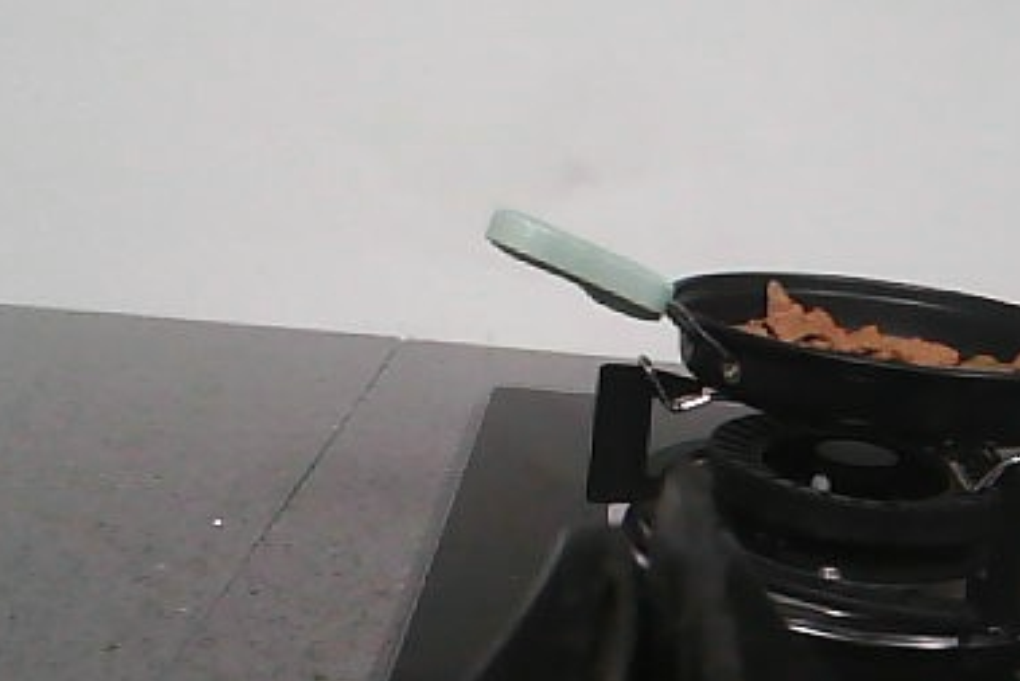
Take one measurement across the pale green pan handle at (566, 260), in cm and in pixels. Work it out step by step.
Physical span ≈ 6.3 cm
Opposite edges: (488, 225), (669, 306)
Span in pixels = √((669 - 488)² + (306 - 225)²) = 198 px
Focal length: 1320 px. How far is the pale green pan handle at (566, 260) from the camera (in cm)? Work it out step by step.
Depth = focal length · physical span / span in pixels = 1320 · 6.3 / 198 = 42.0 cm
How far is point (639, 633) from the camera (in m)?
0.109
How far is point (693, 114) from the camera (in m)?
0.727
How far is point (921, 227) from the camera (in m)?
0.745
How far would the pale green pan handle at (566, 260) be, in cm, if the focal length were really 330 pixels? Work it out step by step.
Depth = focal length · physical span / span in pixels = 330 · 6.3 / 198 = 10.5 cm
